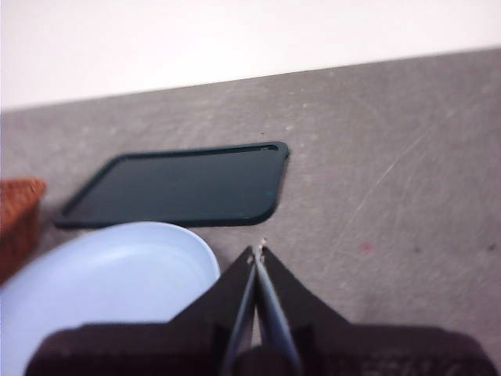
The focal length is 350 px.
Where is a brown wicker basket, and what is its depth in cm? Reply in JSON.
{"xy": [25, 239], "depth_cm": 36.1}
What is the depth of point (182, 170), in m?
0.458
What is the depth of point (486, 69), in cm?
57.1
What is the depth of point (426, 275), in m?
0.261
